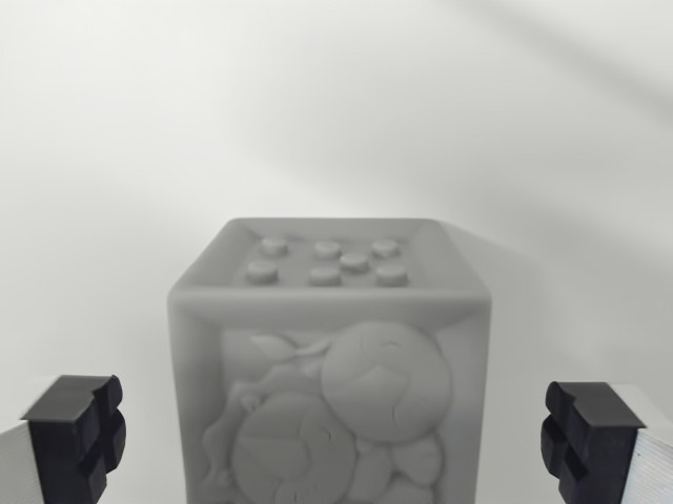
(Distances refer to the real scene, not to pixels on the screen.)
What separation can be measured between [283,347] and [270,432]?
0.02m

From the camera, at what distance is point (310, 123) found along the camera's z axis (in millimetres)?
128

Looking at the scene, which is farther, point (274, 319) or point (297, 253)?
point (297, 253)

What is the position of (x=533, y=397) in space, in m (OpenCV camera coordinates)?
(0.053, 0.040, 0.150)

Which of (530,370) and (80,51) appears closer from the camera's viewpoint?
(80,51)

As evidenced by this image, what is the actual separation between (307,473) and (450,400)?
0.097ft

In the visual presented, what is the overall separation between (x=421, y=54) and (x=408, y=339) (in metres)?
0.07

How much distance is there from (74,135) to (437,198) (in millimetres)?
90

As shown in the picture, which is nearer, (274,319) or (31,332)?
(274,319)

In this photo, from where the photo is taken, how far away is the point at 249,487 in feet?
0.32

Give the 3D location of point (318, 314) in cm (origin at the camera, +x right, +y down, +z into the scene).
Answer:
(-0.5, 1.0, 9.1)

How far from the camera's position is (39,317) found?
0.14 m

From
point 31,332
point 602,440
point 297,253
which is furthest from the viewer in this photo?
point 31,332

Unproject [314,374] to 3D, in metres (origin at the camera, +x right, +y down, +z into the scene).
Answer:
(-0.005, 0.021, 0.094)

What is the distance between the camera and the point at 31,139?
0.424 feet

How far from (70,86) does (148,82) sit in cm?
1.8

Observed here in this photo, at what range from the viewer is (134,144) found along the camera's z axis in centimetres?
13.0

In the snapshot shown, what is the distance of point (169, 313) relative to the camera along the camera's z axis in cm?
8.8

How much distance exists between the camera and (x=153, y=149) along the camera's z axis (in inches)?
5.13

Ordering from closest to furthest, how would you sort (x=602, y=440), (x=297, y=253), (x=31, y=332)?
(x=602, y=440)
(x=297, y=253)
(x=31, y=332)

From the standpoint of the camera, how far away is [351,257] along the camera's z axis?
108 millimetres

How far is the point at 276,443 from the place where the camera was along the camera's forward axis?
97 mm

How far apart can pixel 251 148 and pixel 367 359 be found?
0.209 feet
